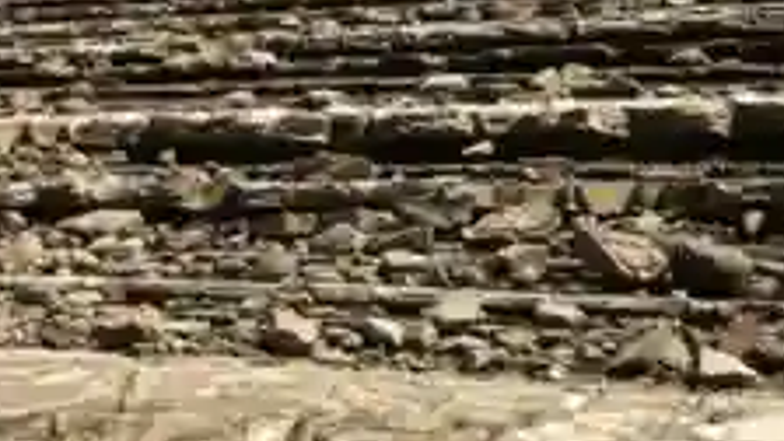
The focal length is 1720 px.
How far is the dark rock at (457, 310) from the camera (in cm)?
451.2
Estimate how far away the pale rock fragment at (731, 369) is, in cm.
385.4
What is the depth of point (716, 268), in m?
4.570
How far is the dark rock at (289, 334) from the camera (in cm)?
444.9
